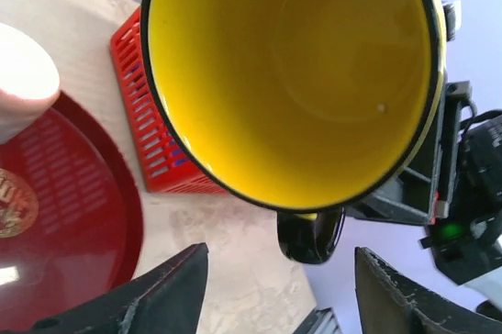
Q: Moving forward 2.9cm along where it's aimed, does the hand stay short of the yellow mug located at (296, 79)? Reply YES or NO.
A: YES
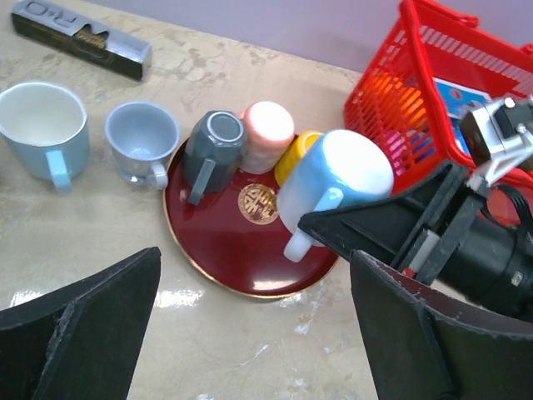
Q: Moving forward 20cm along where it's aimed, does the hand stay short of the dark grey mug? Reply YES or NO.
A: YES
